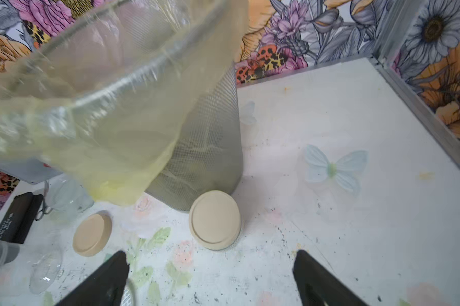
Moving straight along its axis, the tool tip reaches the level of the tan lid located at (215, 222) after 13.6 cm.
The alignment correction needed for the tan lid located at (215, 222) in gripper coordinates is 0.6 cm right and 11.2 cm down.
